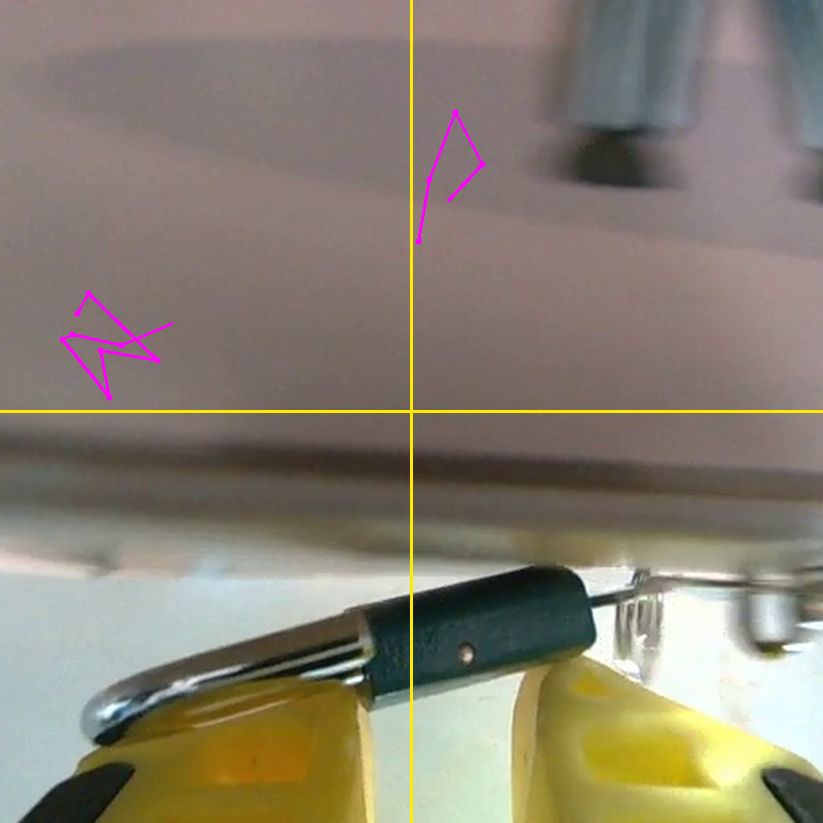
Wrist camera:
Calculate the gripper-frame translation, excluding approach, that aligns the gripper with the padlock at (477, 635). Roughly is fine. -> The move is 3 millimetres to the right and 18 millimetres up.
